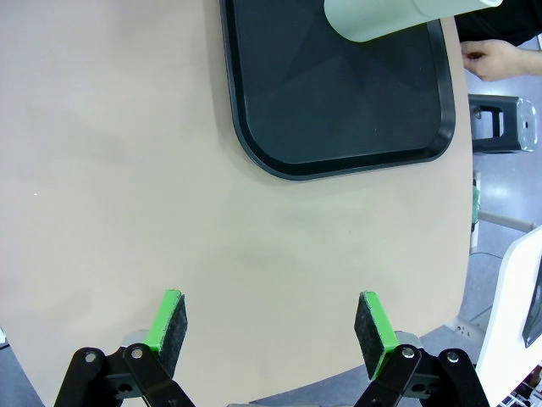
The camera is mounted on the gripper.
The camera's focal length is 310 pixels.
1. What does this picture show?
It shows a pale beige table seen from above, with a dark tray and a pale green cup-like object at the top, two green-tipped gripper fingers at the bottom, and a person's hand near the table's edge.
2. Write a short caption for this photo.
A robot gripper reaches over a beige table with a tray on it.
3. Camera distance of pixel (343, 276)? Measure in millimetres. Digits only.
327
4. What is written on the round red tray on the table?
The tray is black and rectangular, with no visible writing.
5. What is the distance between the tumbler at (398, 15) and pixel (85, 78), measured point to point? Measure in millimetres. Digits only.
264
